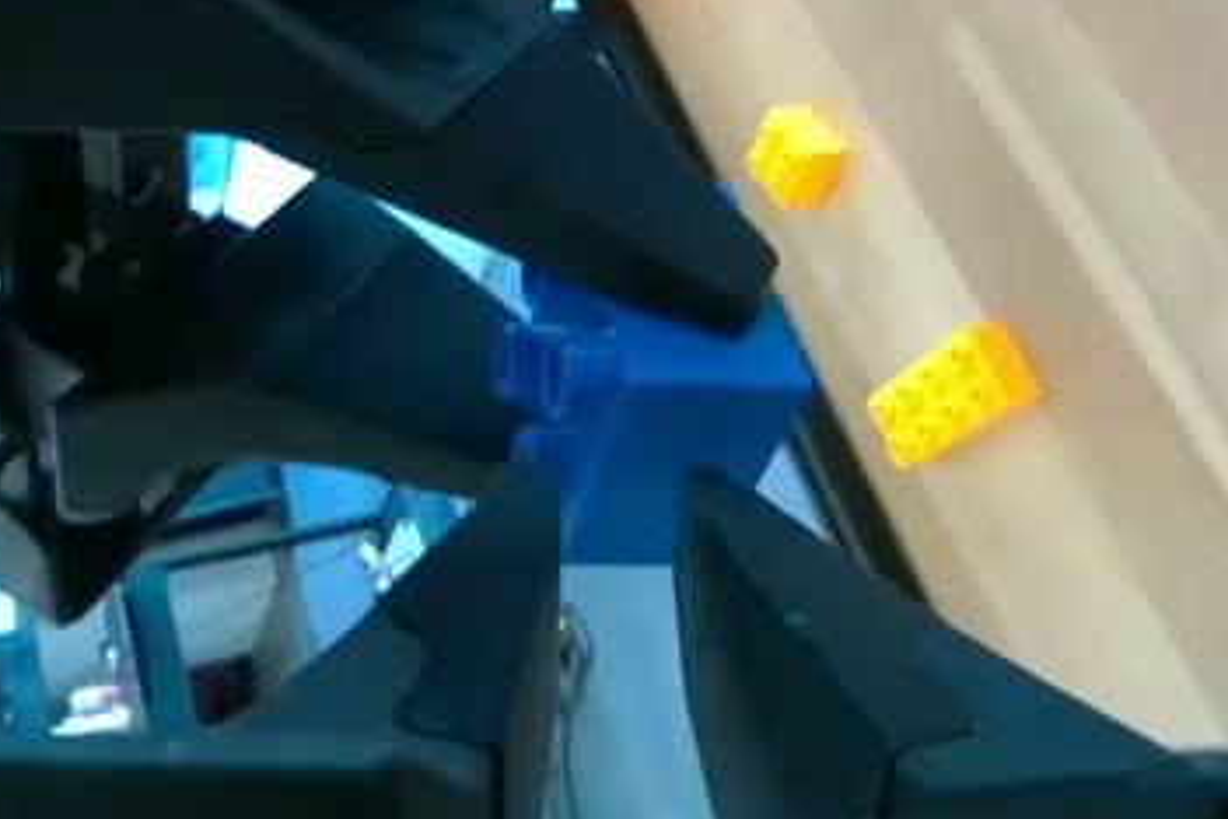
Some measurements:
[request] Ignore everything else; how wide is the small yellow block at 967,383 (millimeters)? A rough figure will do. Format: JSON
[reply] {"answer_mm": 34}
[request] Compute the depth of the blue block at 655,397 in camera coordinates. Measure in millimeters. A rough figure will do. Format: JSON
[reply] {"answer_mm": 115}
